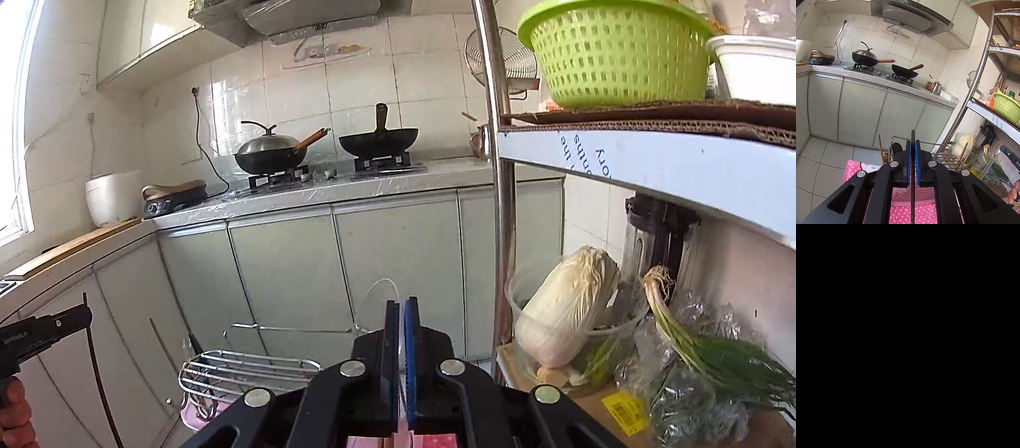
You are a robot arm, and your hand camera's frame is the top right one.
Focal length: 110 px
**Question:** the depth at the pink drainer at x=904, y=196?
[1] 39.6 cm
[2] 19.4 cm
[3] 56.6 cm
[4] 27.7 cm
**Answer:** 4

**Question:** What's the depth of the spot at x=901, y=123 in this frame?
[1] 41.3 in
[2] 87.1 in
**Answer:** 1

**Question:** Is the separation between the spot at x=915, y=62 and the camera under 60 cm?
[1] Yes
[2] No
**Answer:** 2

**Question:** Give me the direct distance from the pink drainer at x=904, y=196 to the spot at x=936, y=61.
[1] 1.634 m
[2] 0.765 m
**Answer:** 1

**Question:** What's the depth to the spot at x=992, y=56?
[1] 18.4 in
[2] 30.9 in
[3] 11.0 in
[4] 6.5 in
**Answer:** 1

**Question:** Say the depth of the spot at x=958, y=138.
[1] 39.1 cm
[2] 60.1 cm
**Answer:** 2

